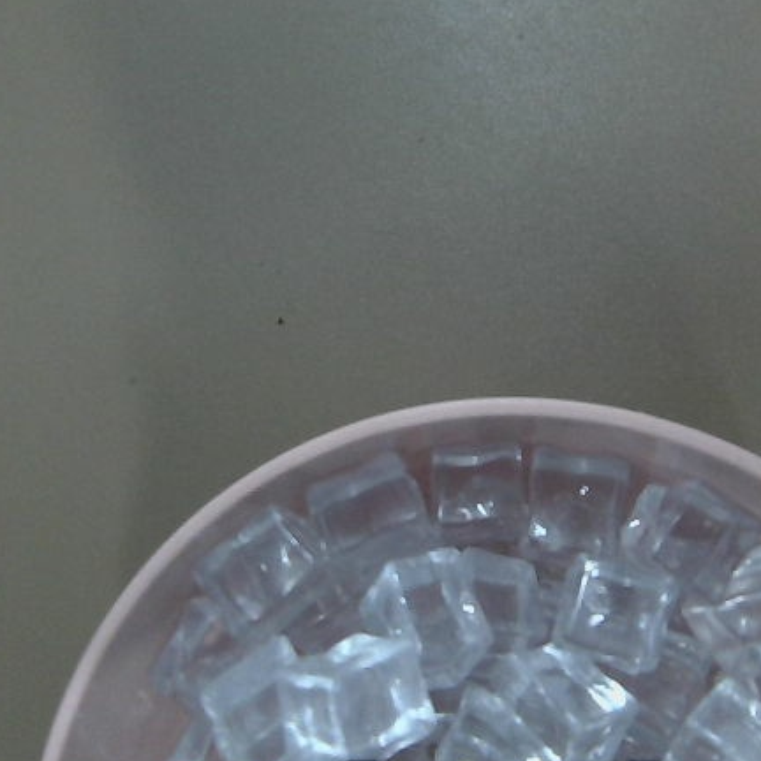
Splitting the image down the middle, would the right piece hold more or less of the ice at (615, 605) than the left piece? more
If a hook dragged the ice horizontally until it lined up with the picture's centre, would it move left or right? left
